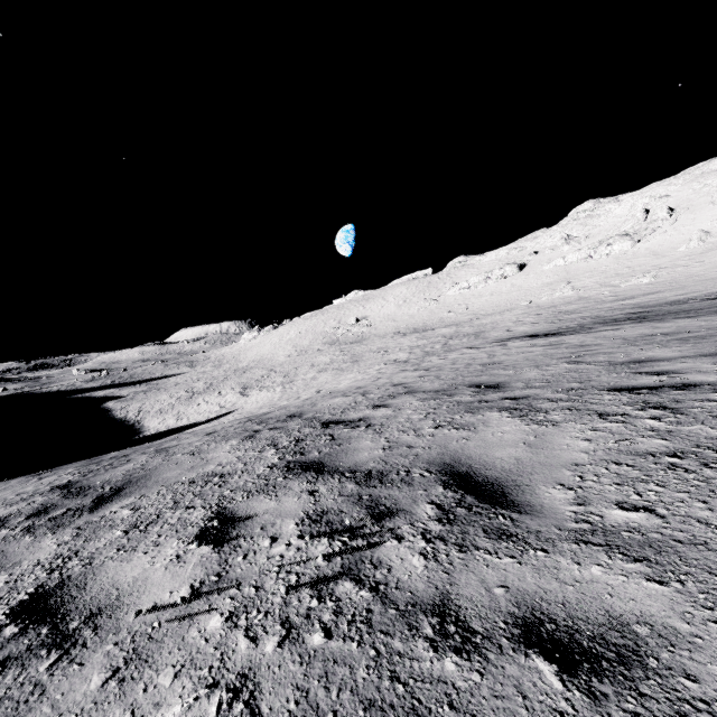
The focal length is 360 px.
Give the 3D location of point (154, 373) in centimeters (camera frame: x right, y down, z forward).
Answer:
(-4423, 327, 7756)

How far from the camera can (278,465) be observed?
13.2 feet

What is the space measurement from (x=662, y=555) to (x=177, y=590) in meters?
2.46

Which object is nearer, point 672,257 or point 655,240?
point 672,257

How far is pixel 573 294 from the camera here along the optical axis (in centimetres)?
3988

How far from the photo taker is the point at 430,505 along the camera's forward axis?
248 centimetres

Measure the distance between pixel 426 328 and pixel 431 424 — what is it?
4606 cm

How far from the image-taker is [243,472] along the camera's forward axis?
4.05 meters

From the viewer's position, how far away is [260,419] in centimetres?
830

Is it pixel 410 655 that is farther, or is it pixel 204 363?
pixel 204 363

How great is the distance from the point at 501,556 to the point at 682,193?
225 feet

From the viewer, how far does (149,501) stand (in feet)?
12.2

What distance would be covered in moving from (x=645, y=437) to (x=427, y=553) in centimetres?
224

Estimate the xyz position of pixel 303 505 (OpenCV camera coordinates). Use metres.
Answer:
(-0.44, 1.16, 2.82)

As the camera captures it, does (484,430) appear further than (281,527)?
Yes

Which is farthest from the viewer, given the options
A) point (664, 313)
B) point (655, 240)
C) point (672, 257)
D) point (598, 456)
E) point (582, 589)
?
point (655, 240)

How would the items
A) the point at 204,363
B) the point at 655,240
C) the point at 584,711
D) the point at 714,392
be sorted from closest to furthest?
the point at 584,711 → the point at 714,392 → the point at 655,240 → the point at 204,363

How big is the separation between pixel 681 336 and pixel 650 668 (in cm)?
927

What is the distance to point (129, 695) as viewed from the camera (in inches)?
54.6

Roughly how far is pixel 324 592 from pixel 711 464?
8.46 feet

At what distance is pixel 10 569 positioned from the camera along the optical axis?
108 inches

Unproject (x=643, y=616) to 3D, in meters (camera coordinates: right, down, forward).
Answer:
(1.08, 0.98, 1.35)

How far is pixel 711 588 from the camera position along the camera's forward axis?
1429mm
